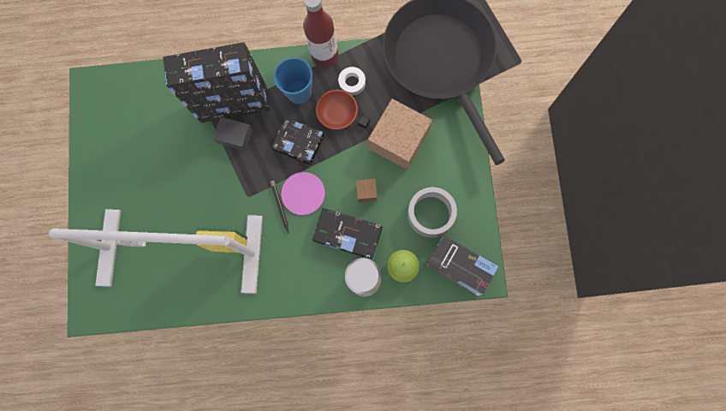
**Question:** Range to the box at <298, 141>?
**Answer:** 1.23 meters

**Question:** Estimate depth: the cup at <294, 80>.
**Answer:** 1.28 meters

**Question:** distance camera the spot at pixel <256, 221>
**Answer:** 1.22 meters

